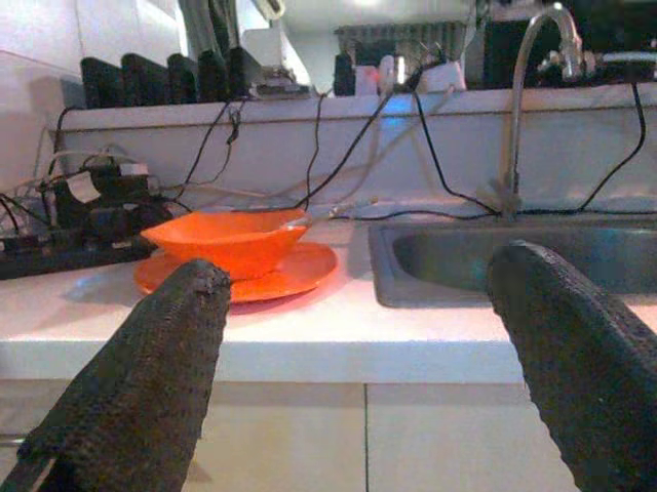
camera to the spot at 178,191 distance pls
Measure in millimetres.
~825 mm.
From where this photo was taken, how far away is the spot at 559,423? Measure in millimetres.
~73 mm.
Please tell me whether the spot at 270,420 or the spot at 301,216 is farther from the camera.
The spot at 301,216.
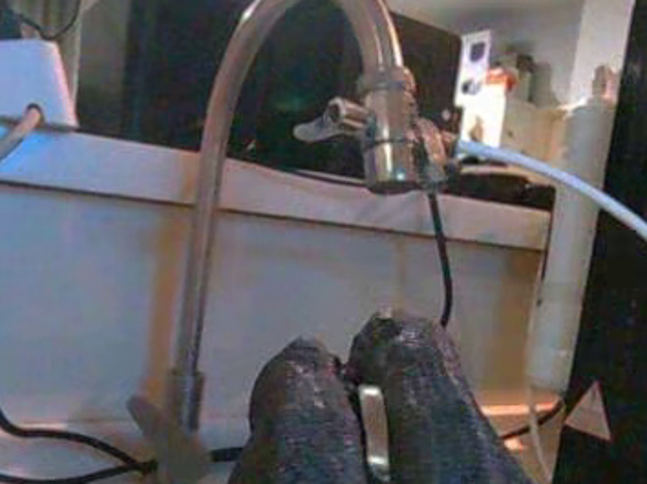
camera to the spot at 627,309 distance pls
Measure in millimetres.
~556 mm.
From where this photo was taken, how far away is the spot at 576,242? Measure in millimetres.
~605 mm.
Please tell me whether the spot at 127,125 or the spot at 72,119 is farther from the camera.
The spot at 127,125.
